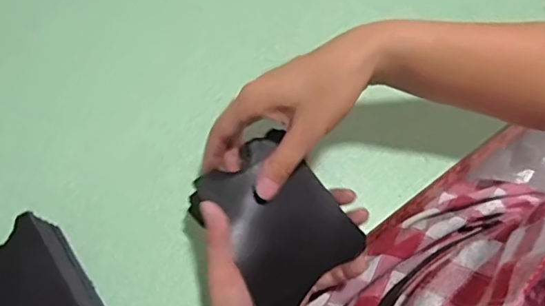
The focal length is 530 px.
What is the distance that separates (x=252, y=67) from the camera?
0.51 metres

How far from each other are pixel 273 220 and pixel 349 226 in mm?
65

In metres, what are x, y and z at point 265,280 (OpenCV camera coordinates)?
(-0.006, 0.098, 0.399)

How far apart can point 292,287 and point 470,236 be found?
0.514 ft

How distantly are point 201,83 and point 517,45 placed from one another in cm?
27.1

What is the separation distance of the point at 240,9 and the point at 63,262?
291 millimetres

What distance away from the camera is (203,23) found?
0.53m

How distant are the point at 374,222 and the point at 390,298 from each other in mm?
69

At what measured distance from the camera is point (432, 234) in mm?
453

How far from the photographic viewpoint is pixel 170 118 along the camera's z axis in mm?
498

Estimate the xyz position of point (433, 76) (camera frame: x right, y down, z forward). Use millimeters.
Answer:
(109, -50, 370)

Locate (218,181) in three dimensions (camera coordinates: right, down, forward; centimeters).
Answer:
(-4.2, 2.3, 40.9)

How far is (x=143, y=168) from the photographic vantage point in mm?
482

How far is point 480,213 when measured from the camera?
45.4 centimetres

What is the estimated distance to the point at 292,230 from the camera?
0.40 meters

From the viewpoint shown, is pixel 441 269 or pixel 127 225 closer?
pixel 441 269

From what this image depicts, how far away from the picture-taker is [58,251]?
41.9 centimetres

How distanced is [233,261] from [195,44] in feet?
0.78

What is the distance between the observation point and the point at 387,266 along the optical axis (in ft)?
1.46
